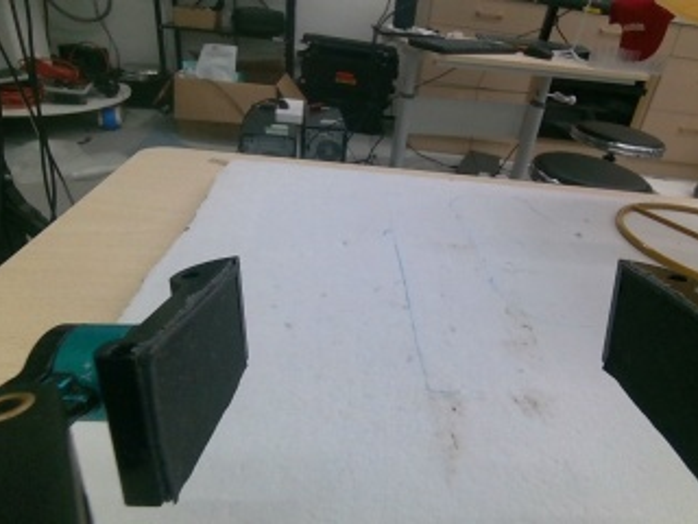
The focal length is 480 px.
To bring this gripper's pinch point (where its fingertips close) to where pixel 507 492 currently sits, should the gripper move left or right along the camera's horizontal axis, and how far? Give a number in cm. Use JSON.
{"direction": "right", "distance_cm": 3.7}

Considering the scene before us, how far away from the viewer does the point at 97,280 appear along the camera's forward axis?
27.4cm

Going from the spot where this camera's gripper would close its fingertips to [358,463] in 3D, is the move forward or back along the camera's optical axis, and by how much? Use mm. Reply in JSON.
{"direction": "forward", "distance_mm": 53}

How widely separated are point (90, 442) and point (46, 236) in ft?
0.632

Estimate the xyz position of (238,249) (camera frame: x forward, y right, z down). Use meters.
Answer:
(0.288, -0.065, -0.007)

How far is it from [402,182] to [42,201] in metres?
1.711

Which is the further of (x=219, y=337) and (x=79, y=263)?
(x=79, y=263)

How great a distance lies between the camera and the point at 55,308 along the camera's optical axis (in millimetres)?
249

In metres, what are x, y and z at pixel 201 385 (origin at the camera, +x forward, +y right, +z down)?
(0.083, -0.025, 0.021)

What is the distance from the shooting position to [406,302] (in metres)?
0.252

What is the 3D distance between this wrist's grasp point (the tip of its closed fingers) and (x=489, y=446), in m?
0.095

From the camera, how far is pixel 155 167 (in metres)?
0.429

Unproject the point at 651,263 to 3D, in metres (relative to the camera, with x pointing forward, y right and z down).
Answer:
(0.317, 0.212, 0.001)

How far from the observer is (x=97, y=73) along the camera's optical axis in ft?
8.445

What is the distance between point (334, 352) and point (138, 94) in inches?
119.10

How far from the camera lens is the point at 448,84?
100.44 inches

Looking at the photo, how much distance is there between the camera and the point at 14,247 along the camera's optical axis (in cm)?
107.9

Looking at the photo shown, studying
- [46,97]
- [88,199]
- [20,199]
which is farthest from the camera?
[46,97]

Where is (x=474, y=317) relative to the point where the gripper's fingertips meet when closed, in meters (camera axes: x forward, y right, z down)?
(0.132, 0.049, 0.022)

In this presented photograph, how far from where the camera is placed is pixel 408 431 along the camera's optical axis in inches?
7.04

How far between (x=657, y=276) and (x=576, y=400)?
0.130m

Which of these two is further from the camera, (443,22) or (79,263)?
(443,22)

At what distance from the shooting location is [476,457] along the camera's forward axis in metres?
0.170

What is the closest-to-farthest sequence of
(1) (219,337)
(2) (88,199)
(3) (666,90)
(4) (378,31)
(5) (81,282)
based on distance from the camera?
(1) (219,337), (5) (81,282), (2) (88,199), (4) (378,31), (3) (666,90)

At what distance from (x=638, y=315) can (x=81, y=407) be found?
9.8 cm

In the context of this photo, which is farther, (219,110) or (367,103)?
(367,103)

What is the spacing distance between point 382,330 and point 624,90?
2950 millimetres
